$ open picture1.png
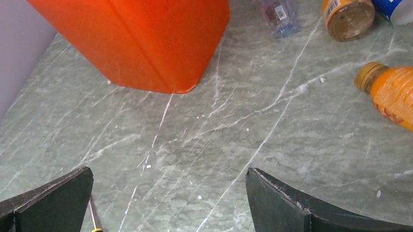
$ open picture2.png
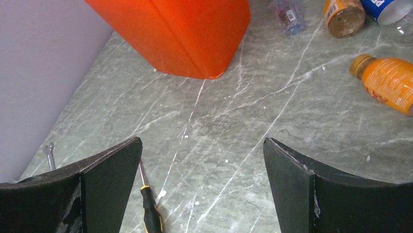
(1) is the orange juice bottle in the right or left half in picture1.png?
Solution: Right
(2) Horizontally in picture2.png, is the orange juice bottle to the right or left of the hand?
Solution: Right
